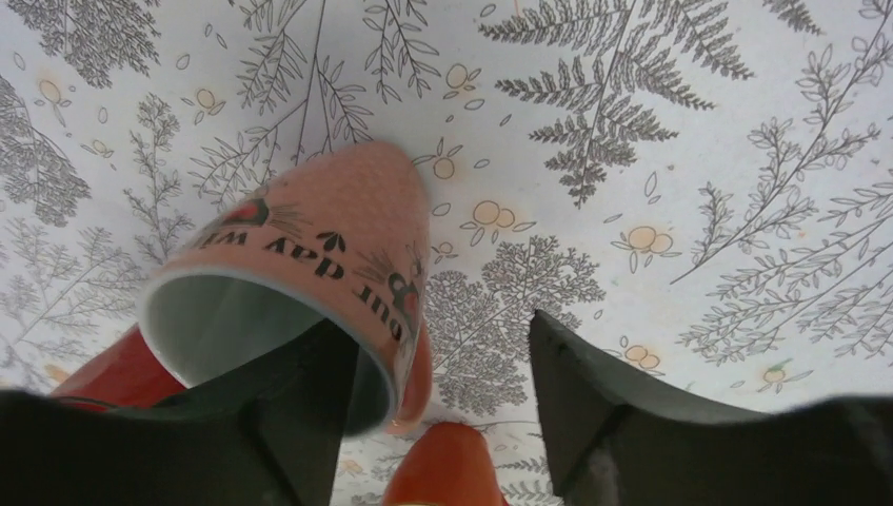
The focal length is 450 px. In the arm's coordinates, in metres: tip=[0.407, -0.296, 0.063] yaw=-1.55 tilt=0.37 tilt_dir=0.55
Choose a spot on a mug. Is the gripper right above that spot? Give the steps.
Mug: at (311, 255)
Going straight down, the gripper lands at: (465, 243)
Offset right in the image ~ -0.018 m
Offset up in the image ~ 0.045 m (as if seen from straight overhead; perspective puts the point's pixel below the landing spot)
Image right, in the arm's axes = (cos(yaw), sin(yaw)) = (cos(-1.55), sin(-1.55)) = (0.021, -1.000)
Image up, in the arm's axes = (-sin(yaw), cos(yaw)) = (1.000, 0.021)
Move = offset right * image right + offset up * image up = -0.018 * (0.021, -1.000) + 0.045 * (1.000, 0.021) = (0.045, 0.019) m
New position = tip + move = (0.407, -0.296) + (0.045, 0.019) = (0.452, -0.277) m
Distance to move = sqrt(0.045**2 + 0.019**2) = 0.049 m
Lined up (within 0.02 m)? 0.049 >= 0.02, so no
